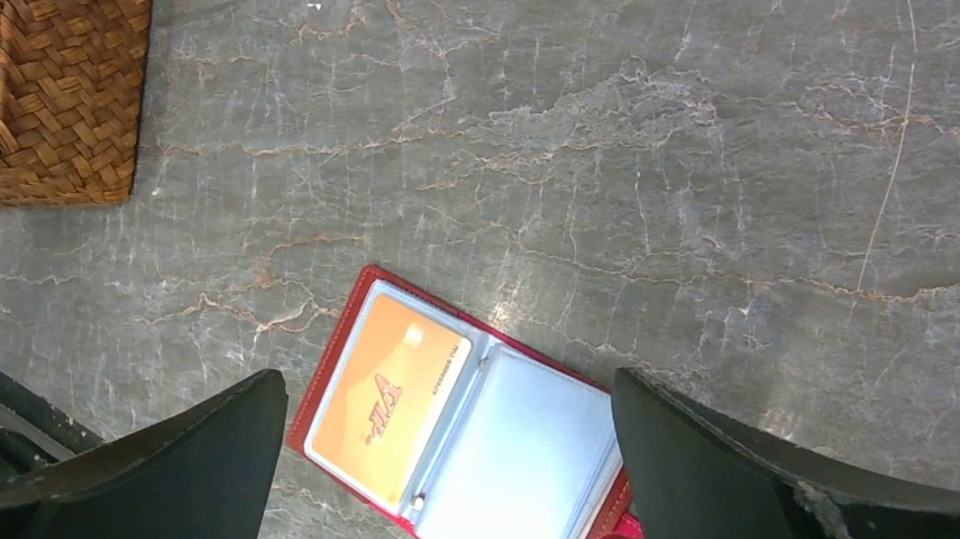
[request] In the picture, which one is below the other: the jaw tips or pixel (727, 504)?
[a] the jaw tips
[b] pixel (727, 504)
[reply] b
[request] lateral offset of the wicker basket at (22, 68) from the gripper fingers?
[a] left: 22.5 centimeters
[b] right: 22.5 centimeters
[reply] a
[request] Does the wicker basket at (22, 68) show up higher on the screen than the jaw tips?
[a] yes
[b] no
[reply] a
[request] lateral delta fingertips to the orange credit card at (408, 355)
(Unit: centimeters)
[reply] Left: 2.0 centimeters
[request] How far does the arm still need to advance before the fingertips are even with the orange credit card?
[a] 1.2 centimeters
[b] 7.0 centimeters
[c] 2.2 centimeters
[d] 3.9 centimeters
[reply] b
